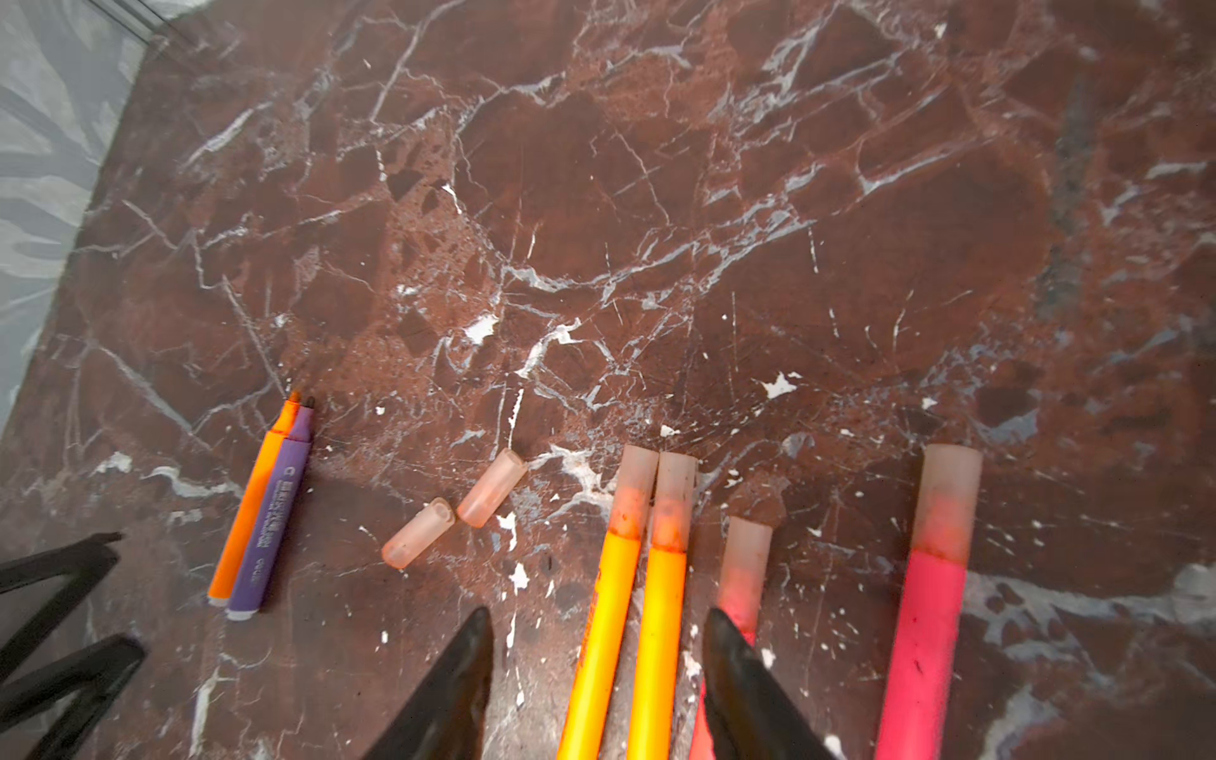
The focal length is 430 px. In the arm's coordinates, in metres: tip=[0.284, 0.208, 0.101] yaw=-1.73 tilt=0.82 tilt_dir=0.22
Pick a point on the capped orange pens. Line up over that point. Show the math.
Capped orange pens: at (660, 632)
Going straight down, the gripper lands at: (664, 577)
Gap right in the image: about -0.002 m
Gap up in the image: about -0.019 m
Image right, in the arm's axes = (cos(yaw), sin(yaw)) = (cos(-1.73), sin(-1.73)) = (-0.159, -0.987)
Image up, in the arm's axes = (-sin(yaw), cos(yaw)) = (0.987, -0.159)
Move = gap right * image right + gap up * image up = -0.002 * (-0.159, -0.987) + (-0.019) * (0.987, -0.159) = (-0.018, 0.005) m
Target = tip + move = (0.284, 0.208) + (-0.018, 0.005) = (0.266, 0.213) m
Distance to move = sqrt((-0.018)^2 + 0.005^2) = 0.019 m
Lined up already (within 0.02 m)? 0.019 < 0.02, so yes
